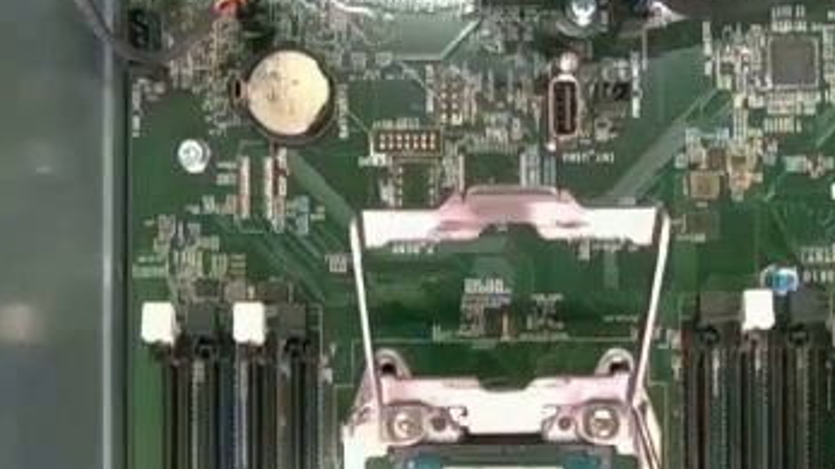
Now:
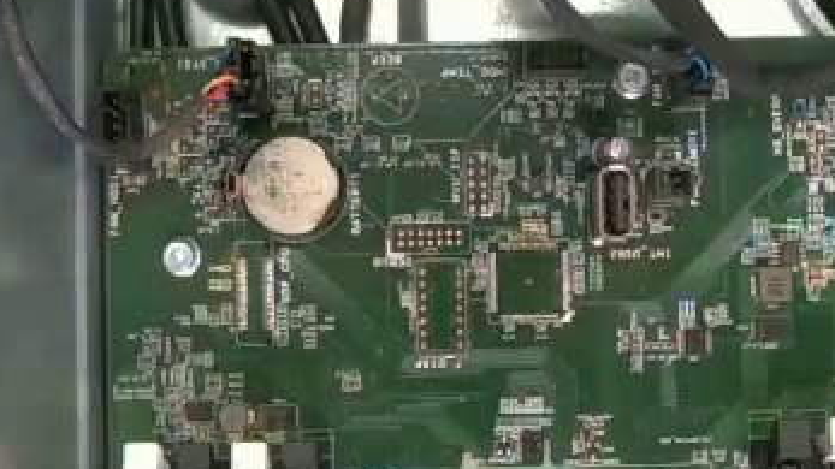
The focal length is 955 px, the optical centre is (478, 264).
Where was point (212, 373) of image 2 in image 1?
[218, 255]
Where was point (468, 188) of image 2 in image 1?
[440, 99]
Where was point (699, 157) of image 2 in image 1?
[639, 75]
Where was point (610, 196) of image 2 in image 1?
[559, 103]
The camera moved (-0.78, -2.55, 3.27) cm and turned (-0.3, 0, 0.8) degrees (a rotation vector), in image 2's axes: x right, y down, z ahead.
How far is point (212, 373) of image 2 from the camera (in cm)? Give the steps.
Same point in image 1: (218, 255)
Lens distortion: small
Without the rotation = (218, 255) rotated by (0.3, 0, -0.8) degrees = (218, 254)
Parallax in y = 254 - 373 = -119 px
Pixels from centre = 254 - 264 = -10 px
Depth = (focal length * move down - pixels from centre * move ahead) / parallax = (955 * (-2.55) - (-10) * 3.27) / (-119) = (-2435.25 - (-32.7)) / (-119) = -2402.55 / (-119) = 20.2 cm
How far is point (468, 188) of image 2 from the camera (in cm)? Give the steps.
Same point in image 1: (440, 99)
Lens distortion: small
Without the rotation = (440, 99) rotated by (0.3, 0, -0.8) degrees = (438, 94)
Parallax in y = 94 - 188 = -94 px
Pixels from centre = 94 - 264 = -170 px
Depth = (focal length * move down - pixels from centre * move ahead) / parallax = (955 * (-2.55) - (-170) * 3.27) / (-94) = (-2435.25 - (-555.9)) / (-94) = -1879.35 / (-94) = 20.0 cm
